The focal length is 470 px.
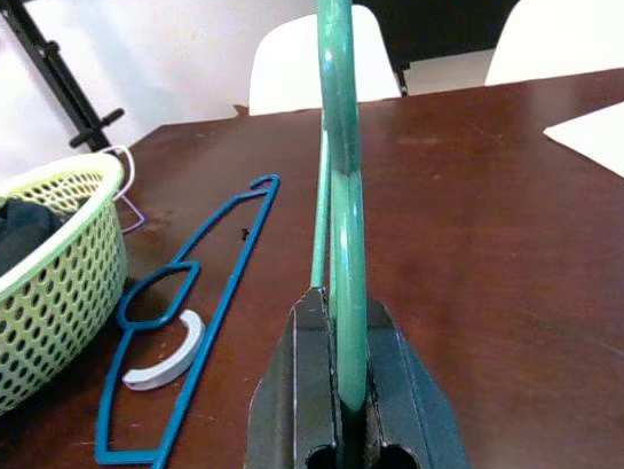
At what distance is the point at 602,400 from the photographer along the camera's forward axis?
0.188 m

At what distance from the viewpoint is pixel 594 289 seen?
0.748 ft

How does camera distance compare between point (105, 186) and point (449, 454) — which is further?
point (105, 186)

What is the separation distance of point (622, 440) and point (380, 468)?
0.161 meters

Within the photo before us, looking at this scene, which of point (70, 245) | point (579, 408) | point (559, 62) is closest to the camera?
point (579, 408)

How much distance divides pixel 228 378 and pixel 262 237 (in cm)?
13.6

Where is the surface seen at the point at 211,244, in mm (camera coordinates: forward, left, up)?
(393, 87, -9)

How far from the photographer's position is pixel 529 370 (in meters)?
0.210

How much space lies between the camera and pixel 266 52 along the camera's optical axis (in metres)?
0.817

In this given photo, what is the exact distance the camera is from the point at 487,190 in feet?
1.051

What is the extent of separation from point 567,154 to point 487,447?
8.74 inches

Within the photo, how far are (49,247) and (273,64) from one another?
628 millimetres

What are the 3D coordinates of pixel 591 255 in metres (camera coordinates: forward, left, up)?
(0.244, -0.147, -0.011)

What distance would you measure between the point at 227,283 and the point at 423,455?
0.282 metres

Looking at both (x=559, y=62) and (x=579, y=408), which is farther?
(x=559, y=62)

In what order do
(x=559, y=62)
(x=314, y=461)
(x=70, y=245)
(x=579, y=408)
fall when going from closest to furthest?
(x=314, y=461), (x=579, y=408), (x=70, y=245), (x=559, y=62)

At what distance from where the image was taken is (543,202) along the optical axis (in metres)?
0.290

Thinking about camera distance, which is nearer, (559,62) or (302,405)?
(302,405)

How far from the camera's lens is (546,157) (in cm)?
32.9

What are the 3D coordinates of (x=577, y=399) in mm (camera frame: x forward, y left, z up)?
(193, -111, -69)

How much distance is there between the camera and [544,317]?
226mm

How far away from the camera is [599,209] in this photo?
0.269 meters
